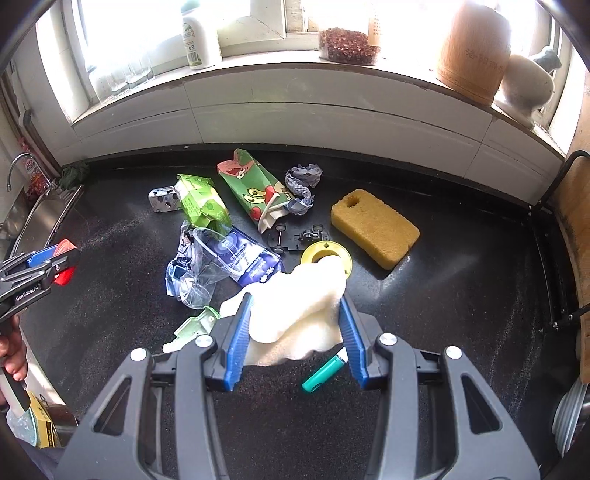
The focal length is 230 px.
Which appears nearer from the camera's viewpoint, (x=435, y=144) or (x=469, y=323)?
(x=469, y=323)

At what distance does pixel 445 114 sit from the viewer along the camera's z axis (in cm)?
21.2

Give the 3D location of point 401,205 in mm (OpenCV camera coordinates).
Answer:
(155, -53, 306)

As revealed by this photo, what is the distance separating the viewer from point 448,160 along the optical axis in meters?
0.27

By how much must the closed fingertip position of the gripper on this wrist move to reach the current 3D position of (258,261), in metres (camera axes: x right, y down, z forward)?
(-0.043, -0.014, 0.117)

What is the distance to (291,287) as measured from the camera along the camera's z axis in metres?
0.11

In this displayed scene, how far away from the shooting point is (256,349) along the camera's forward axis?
4.26 inches

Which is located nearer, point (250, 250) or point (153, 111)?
point (250, 250)

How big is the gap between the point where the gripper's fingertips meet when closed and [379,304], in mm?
143

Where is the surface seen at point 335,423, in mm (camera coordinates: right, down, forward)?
(39, 181, 168)

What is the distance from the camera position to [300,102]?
26.1 cm

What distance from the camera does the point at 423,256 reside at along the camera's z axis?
0.26m

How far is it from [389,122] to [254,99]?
0.19 metres

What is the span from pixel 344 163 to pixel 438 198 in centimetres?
16.7

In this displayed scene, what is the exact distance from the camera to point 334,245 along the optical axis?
255 millimetres

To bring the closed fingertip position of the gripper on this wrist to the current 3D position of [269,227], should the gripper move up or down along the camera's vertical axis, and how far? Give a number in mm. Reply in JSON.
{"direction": "up", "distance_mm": 54}

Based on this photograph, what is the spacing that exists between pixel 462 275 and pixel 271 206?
275mm

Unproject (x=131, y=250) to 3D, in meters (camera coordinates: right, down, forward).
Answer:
(-0.261, 0.015, 0.288)

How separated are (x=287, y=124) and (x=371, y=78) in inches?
5.37

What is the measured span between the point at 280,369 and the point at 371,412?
107mm

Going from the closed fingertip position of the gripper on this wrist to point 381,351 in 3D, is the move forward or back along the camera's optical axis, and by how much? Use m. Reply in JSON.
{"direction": "back", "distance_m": 0.059}

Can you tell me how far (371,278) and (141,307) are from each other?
11.68 inches

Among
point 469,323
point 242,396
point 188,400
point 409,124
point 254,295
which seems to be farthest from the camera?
point 409,124

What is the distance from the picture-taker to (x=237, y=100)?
272 millimetres

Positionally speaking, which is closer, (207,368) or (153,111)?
(207,368)

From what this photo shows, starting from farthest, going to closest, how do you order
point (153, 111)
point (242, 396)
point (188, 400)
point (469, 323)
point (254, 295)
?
1. point (153, 111)
2. point (469, 323)
3. point (242, 396)
4. point (254, 295)
5. point (188, 400)

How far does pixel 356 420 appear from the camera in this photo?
0.17 m
